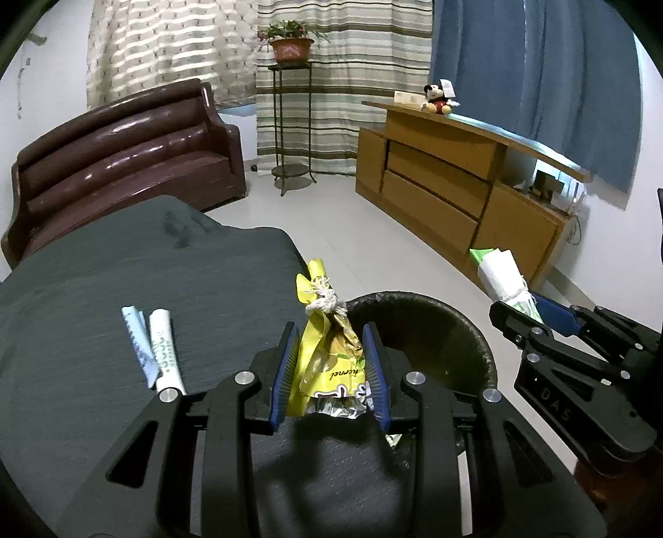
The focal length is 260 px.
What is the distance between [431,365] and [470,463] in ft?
1.054

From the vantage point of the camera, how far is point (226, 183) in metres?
1.549

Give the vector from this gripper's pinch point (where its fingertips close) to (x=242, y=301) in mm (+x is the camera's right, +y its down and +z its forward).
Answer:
(-74, -7, 72)

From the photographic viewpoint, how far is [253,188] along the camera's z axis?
1.845 metres

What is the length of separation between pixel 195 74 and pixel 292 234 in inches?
65.45

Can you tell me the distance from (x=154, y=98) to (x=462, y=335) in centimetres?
226.8

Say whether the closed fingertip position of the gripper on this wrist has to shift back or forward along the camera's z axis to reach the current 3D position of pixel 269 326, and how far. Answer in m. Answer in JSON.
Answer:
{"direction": "forward", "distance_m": 0.054}

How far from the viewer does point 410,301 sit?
0.346 meters

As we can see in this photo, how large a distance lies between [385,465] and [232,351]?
0.127 m

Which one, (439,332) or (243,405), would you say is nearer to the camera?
(243,405)

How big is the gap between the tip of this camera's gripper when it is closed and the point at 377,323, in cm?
24.4

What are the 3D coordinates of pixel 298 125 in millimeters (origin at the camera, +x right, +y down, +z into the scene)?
(-261, -1100, 1743)

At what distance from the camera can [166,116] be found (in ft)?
4.580

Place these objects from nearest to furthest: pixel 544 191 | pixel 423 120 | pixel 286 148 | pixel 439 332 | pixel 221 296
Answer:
1. pixel 221 296
2. pixel 439 332
3. pixel 544 191
4. pixel 423 120
5. pixel 286 148

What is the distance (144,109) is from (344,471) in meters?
2.277

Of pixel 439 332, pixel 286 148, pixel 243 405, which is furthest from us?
pixel 286 148

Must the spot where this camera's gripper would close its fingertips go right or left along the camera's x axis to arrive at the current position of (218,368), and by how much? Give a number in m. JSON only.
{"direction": "left", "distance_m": 0.078}

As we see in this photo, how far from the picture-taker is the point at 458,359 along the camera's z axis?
298mm

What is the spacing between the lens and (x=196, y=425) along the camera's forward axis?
0.061 meters

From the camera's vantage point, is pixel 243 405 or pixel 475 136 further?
pixel 475 136

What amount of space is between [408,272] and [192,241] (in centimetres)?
97.4

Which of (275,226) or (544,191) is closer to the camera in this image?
(544,191)

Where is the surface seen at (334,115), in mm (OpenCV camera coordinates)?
(18, -1175, 1714)

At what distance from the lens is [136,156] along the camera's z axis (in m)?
1.304

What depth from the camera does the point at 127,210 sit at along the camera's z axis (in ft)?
1.237

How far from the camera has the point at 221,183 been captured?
5.014 ft

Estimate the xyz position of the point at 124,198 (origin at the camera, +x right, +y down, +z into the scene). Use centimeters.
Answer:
(-122.8, -40.8, 109.6)
